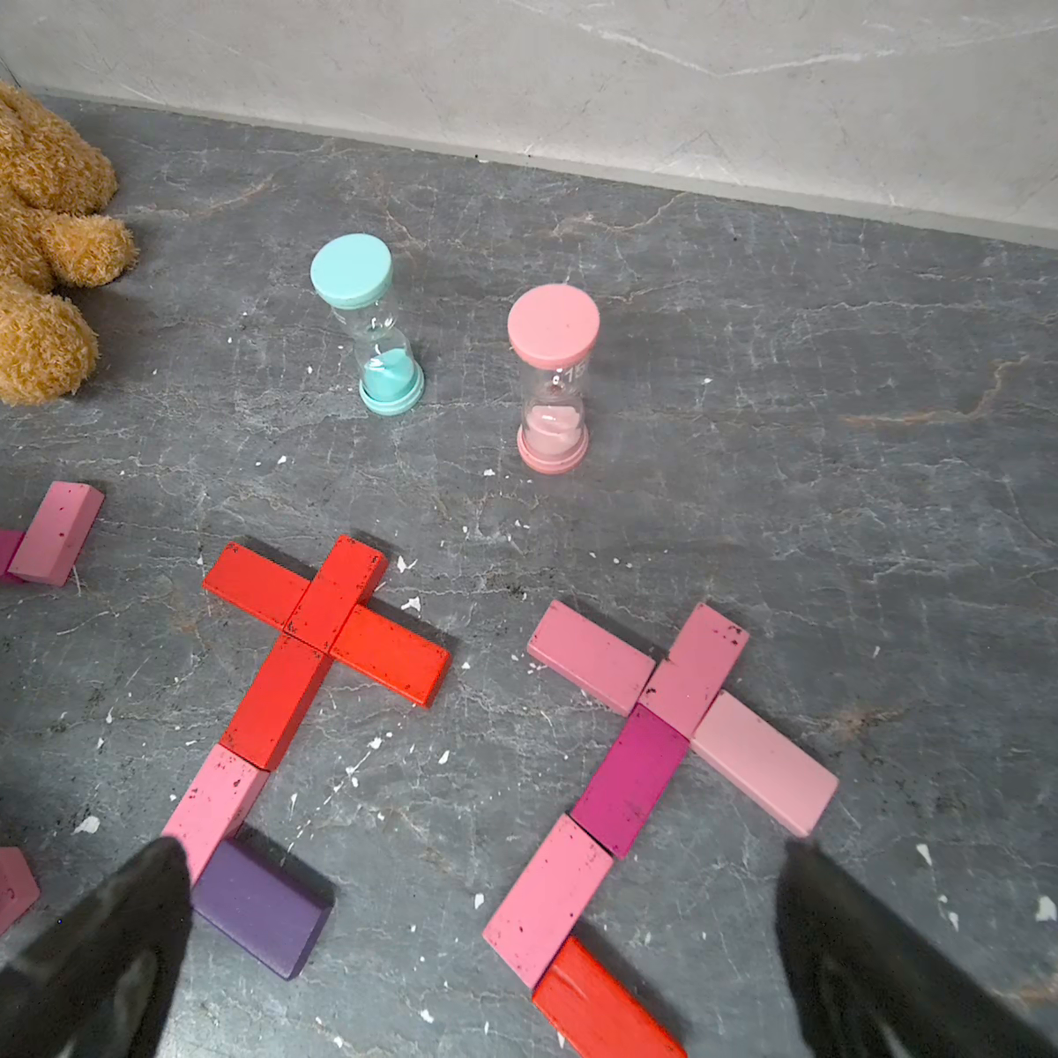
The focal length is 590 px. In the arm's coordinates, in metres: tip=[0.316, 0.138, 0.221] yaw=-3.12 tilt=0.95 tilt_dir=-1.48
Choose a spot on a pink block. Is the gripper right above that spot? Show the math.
Pink block: pixel (218, 801)
Going straight down, the gripper lands at: (531, 864)
Gap right in the image ≈ -0.153 m
Gap up in the image ≈ 0.023 m
Image right, in the arm's axes = (cos(yaw), sin(yaw)) = (cos(-3.12), sin(-3.12)) = (-1.000, -0.022)
Image up, in the arm's axes = (-sin(yaw), cos(yaw)) = (0.022, -1.000)
Move = gap right × image right + gap up × image up = -0.153 × (-1.000, -0.022) + 0.023 × (0.022, -1.000) = (0.154, -0.020) m
Goal = tip + move = (0.316, 0.138) + (0.154, -0.020) = (0.470, 0.118) m
Distance to move = √(0.154² + (-0.020)²) = 0.155 m
Lined up (within 0.02 m)? 0.155 ≥ 0.02, so no
